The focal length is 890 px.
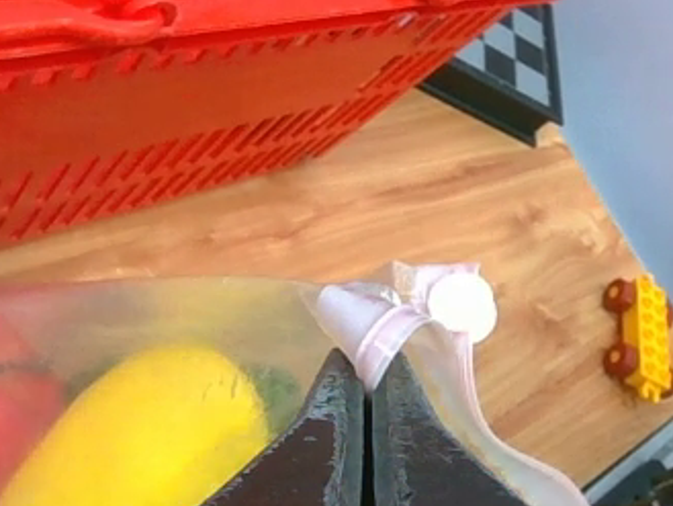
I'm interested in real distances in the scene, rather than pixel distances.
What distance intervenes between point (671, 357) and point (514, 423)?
210 millimetres

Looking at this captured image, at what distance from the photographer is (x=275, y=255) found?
580mm

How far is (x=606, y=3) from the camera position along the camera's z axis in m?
0.828

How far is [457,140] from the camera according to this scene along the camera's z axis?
736 millimetres

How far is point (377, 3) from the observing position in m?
0.370

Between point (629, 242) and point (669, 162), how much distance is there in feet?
0.311

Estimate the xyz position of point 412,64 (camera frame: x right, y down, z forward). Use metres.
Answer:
(0.043, -0.107, 0.502)

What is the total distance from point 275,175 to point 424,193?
13.2 cm

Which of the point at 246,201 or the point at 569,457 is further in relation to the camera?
the point at 569,457

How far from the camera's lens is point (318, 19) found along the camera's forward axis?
36.2cm

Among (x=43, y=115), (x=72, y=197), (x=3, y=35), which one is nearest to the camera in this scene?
(x=3, y=35)

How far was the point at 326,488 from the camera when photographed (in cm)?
8.9

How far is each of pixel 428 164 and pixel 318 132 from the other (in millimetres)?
177

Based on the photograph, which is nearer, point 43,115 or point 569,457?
point 43,115

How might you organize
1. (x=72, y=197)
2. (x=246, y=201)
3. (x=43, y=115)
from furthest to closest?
(x=246, y=201)
(x=72, y=197)
(x=43, y=115)

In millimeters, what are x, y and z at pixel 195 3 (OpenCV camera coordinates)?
(-49, -86, 310)

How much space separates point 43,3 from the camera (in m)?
0.265

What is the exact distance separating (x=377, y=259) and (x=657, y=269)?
374 millimetres

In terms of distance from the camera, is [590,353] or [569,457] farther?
[590,353]

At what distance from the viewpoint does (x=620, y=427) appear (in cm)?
67.9

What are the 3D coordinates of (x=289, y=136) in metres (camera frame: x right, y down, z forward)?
(-0.027, -0.069, 0.531)

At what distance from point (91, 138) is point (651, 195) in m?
0.618

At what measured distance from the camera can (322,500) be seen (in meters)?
0.086
